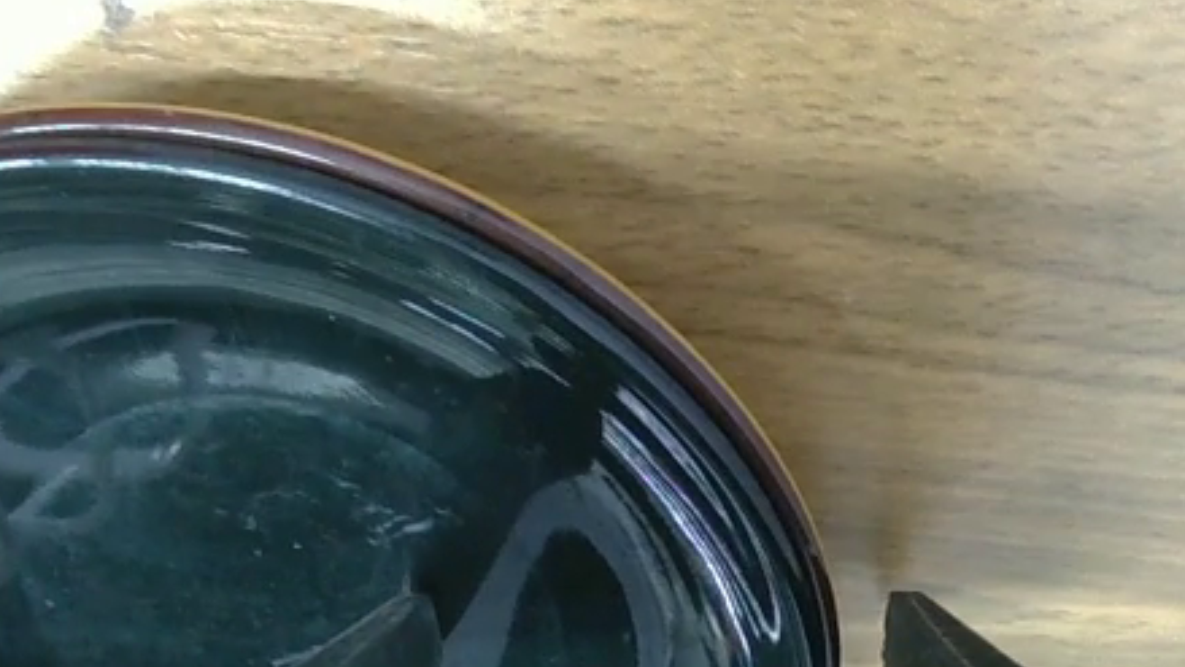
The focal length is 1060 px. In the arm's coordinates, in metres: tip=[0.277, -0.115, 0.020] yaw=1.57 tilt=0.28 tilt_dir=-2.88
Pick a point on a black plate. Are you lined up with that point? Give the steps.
Black plate: pixel (184, 444)
Going straight down, the gripper lands at: (657, 615)
Offset right in the image ≈ -0.059 m
Offset up in the image ≈ 0.029 m
Image right, in the arm's axes = (cos(yaw), sin(yaw)) = (cos(1.57), sin(1.57)) = (0.001, 1.000)
Image up, in the arm's axes = (-sin(yaw), cos(yaw)) = (-1.000, 0.001)
Move = offset right × image right + offset up × image up = -0.059 × (0.001, 1.000) + 0.029 × (-1.000, 0.001) = (-0.029, -0.059) m
New position = tip + move = (0.277, -0.115) + (-0.029, -0.059) = (0.248, -0.174) m
Distance to move = √((-0.029)² + (-0.059)²) = 0.066 m
Lined up (within 0.02 m)? 0.066 ≥ 0.02, so no
